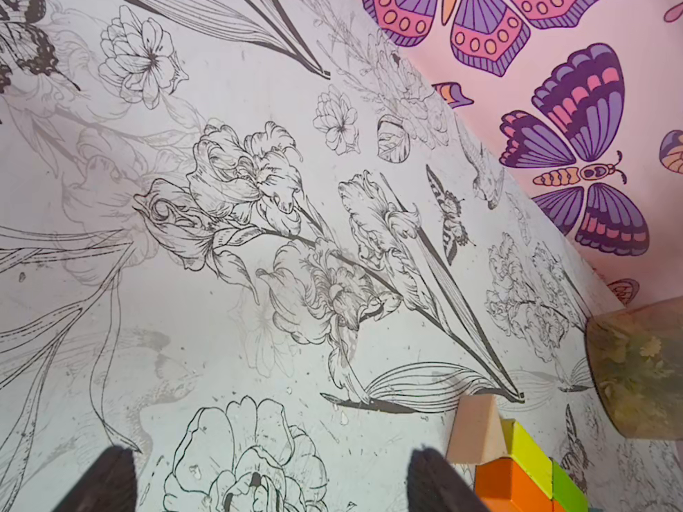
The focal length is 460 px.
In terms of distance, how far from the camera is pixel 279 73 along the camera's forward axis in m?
0.353

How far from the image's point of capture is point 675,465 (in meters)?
0.750

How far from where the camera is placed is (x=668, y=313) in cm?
62.1

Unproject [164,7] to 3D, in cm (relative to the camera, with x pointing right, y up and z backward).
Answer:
(-11.8, 15.4, -28.4)

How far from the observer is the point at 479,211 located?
54.0 centimetres

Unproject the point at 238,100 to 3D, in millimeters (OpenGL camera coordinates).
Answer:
(-73, 102, -311)

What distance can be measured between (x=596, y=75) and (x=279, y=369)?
1.606 feet

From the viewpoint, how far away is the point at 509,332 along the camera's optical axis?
505 mm

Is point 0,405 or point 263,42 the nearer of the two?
point 0,405

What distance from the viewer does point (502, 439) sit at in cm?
38.5

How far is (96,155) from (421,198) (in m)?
0.307

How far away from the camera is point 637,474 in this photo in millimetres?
637

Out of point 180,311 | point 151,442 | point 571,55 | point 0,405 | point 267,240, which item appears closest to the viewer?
point 0,405

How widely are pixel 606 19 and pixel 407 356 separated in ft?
1.291

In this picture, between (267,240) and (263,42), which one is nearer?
(267,240)

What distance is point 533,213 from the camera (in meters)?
0.660

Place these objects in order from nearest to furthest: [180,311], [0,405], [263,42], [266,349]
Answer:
[0,405], [180,311], [266,349], [263,42]

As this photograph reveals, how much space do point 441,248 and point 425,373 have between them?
0.395 feet

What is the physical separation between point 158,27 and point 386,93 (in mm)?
250

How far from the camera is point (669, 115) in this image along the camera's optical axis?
1.921ft

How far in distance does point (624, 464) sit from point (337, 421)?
0.470 metres

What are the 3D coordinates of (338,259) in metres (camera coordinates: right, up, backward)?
(-0.005, -0.001, -0.343)

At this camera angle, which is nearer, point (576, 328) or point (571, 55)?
point (571, 55)
